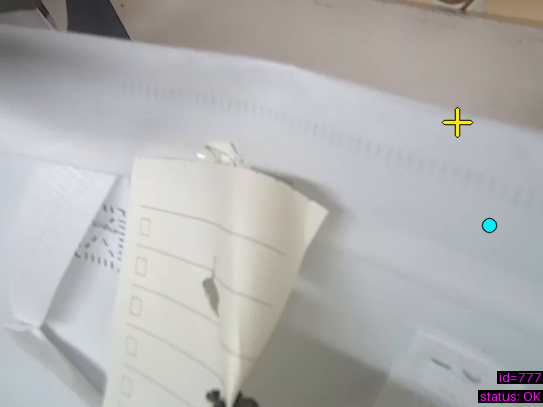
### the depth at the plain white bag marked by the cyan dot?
~0.098 metres.

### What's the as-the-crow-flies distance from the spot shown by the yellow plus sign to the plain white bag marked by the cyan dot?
~0.020 metres.

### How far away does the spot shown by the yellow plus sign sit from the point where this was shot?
~0.093 metres.

